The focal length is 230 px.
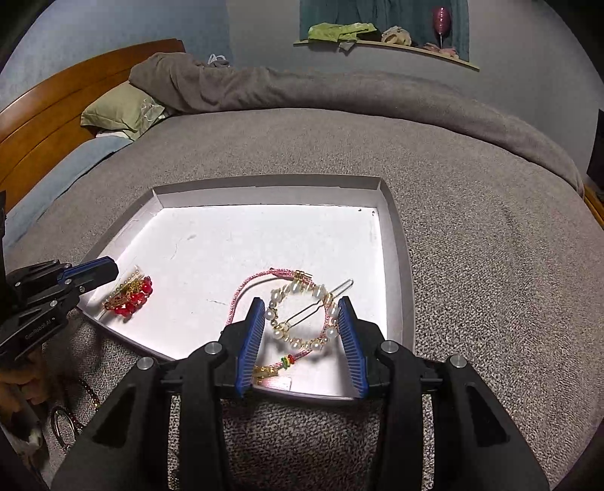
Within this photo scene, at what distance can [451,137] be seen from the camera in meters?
0.417

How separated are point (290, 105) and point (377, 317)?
0.679m

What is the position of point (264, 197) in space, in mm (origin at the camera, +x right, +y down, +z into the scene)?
(-38, -53, 246)

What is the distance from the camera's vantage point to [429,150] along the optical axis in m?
0.354

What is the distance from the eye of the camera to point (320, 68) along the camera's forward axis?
1.595 m

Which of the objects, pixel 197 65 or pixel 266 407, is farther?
pixel 197 65

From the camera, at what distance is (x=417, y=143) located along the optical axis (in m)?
0.379

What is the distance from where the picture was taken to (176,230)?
0.788 ft

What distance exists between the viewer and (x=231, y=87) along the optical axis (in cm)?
67.1

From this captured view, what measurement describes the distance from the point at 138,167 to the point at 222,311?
492mm

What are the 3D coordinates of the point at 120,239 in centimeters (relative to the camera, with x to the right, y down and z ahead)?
(-21.6, -0.9, 22.0)

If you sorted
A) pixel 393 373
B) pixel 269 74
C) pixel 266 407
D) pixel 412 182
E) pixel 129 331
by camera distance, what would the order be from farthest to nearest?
1. pixel 269 74
2. pixel 412 182
3. pixel 129 331
4. pixel 266 407
5. pixel 393 373

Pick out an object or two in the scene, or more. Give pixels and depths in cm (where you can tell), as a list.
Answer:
- pearl ring hair clip (302, 317)
- pink cord bracelet (241, 298)
- white tray (396, 241): 15.7 cm
- grey bed (472, 226): 20.3 cm

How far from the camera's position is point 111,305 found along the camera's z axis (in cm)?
15.2

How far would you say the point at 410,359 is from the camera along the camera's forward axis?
6.9 centimetres

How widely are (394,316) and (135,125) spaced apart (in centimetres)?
107.5

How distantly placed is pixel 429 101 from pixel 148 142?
0.861 meters

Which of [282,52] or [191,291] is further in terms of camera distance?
[282,52]
